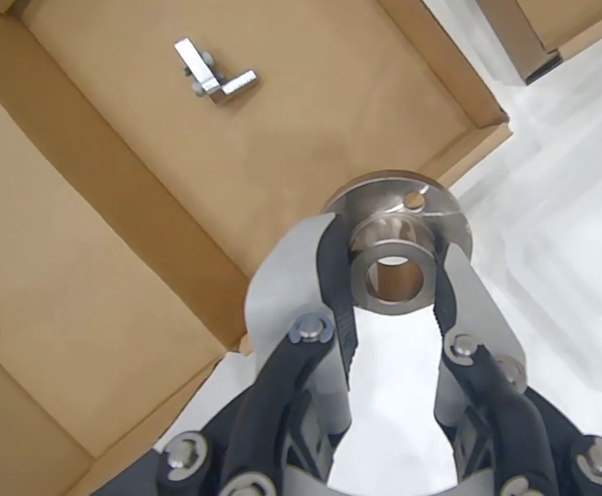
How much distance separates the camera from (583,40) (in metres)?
0.167

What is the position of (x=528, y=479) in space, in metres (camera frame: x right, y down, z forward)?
(0.036, 0.038, 0.056)

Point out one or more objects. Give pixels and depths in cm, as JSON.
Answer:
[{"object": "silver flanged metal bushing", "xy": [393, 202], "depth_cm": 13.9}]

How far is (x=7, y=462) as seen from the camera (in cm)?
31.7

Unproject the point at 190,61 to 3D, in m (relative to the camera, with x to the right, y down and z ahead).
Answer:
(-0.069, -0.117, 0.254)

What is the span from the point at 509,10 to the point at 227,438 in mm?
242

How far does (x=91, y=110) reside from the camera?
0.282 metres

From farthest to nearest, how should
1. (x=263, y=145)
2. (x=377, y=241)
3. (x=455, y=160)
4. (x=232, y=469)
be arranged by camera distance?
(x=263, y=145)
(x=455, y=160)
(x=377, y=241)
(x=232, y=469)

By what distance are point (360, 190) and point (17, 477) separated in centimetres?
35.7

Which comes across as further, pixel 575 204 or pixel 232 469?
pixel 575 204

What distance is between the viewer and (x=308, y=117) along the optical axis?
10.50 inches

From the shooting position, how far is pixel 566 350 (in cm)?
26.3

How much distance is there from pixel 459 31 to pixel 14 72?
27.7cm

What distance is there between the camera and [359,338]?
298mm

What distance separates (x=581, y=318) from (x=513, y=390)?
246 mm

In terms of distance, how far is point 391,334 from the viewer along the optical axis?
29.1 centimetres

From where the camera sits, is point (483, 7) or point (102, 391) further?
point (102, 391)

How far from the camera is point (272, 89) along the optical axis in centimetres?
26.8
